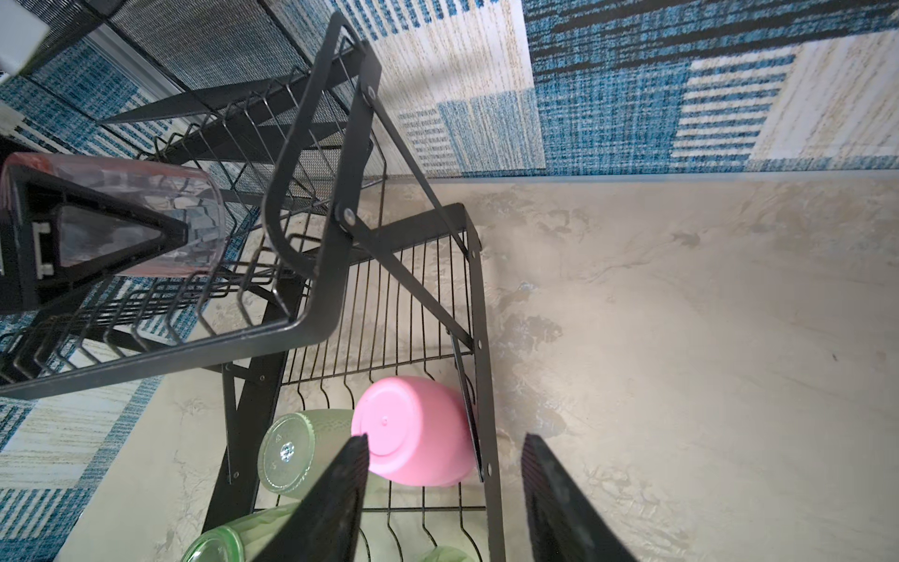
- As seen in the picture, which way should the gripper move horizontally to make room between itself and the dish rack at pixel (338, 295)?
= right
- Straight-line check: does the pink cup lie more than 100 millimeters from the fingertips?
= yes
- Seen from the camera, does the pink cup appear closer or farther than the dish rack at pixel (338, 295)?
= farther
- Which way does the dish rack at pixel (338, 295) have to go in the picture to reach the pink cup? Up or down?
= down
